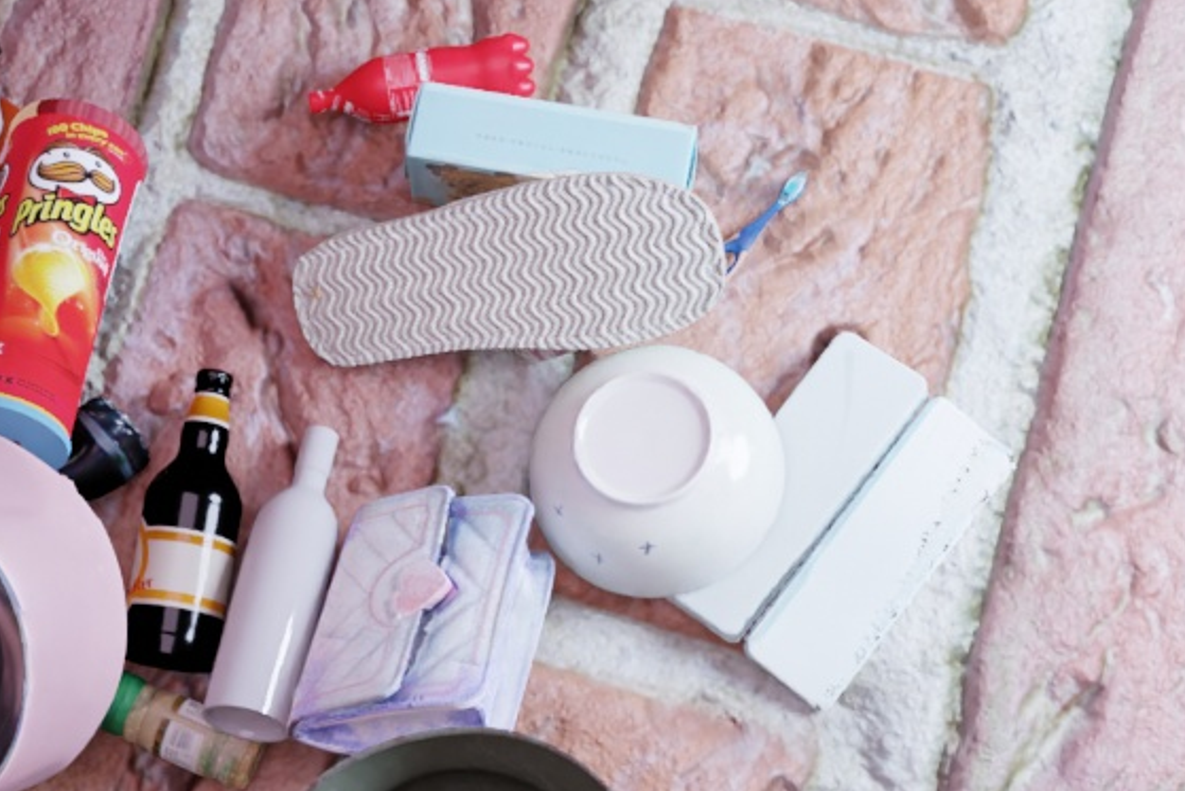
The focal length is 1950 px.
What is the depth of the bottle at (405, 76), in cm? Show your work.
Edge pixels: (307, 103), (533, 60)
Real span: about 14.4 cm
Span in pixels = sqrt((533 - 307)^2 + (103 - 60)^2) = 230 px
Distance from the camera = focal length * real span / span in pixels = 1950 * 14.4 / 230 = 122.1 cm
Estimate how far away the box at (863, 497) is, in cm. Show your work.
Edge pixels: (923, 378), (722, 638)
Real span: about 19.6 cm
Span in pixels = sqrt((923 - 722)^2 + (638 - 378)^2) = 329 px
Distance from the camera = focal length * real span / span in pixels = 1950 * 19.6 / 329 = 116.2 cm
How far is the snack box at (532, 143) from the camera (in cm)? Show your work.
Edge pixels: (406, 138), (693, 184)
Real span: about 17.7 cm
Span in pixels = sqrt((693 - 406)^2 + (184 - 138)^2) = 291 px
Distance from the camera = focal length * real span / span in pixels = 1950 * 17.7 / 291 = 118.6 cm
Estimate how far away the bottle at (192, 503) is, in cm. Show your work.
Edge pixels: (217, 368), (165, 671)
Real span: about 18.5 cm
Span in pixels = sqrt((217 - 165)^2 + (671 - 368)^2) = 307 px
Distance from the camera = focal length * real span / span in pixels = 1950 * 18.5 / 307 = 117.5 cm
